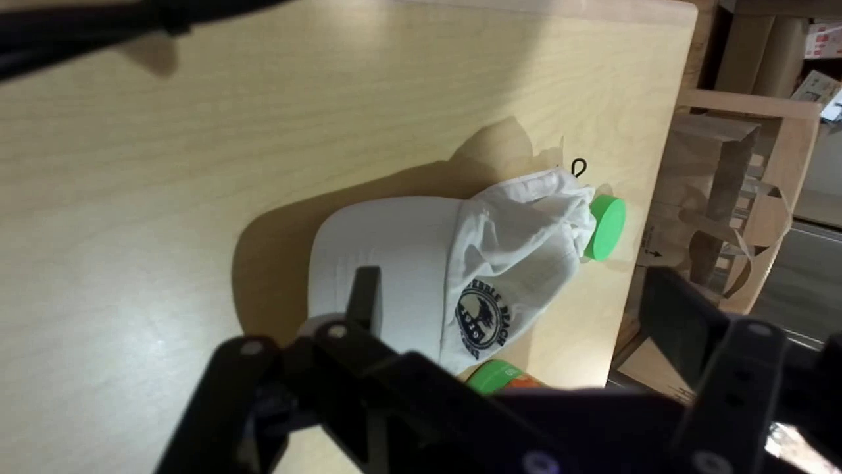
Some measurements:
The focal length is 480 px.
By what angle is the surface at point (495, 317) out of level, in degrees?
44 deg.
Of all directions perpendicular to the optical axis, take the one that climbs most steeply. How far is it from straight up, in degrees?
39 deg.
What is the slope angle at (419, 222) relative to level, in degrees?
64 deg.
